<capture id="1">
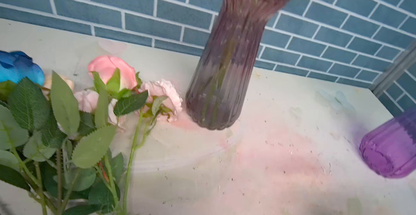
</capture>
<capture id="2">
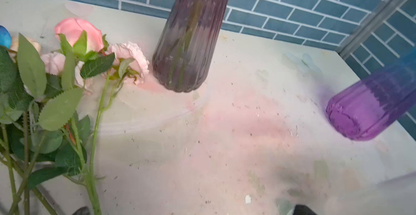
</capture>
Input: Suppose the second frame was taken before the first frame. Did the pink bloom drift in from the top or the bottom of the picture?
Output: the top
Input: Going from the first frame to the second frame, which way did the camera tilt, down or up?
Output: down
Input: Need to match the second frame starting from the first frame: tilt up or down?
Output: down
